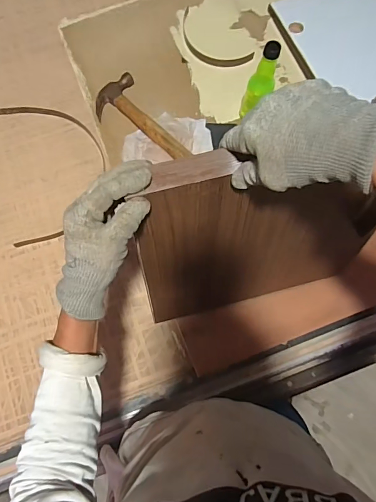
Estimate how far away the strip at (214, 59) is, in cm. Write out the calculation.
Opposite edges: (183, 13), (252, 59)
True span ≈ 21.0 cm
Span in the image = √((252 − 183)² + (59 − 13)²) = 83 px
Focal length ≈ 370 px
Distance from the camera = focal length × true span ÷ span in the image = 370 × 21.0 ÷ 83 = 93.6 cm
